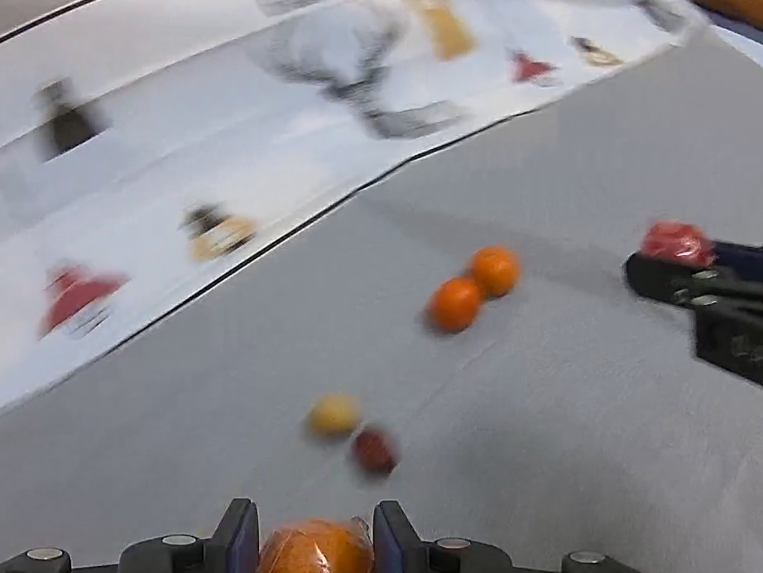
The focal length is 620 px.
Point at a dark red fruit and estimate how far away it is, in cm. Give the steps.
Location: (375, 451)
Endpoints: (357, 433), (392, 472)
Size in pixels = √((392 − 357)² + (472 − 433)²) = 52 px
True size ≈ 3.1 cm
Depth = focal length × true size / size in pixels = 620 × 3.1 / 52 = 37.0 cm
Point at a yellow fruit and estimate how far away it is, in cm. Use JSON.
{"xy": [335, 416], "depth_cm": 36.7}
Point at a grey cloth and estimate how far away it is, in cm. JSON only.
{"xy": [627, 476], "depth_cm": 32.1}
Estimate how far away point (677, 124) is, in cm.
57.8
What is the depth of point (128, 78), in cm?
49.3
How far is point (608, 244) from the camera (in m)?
0.452
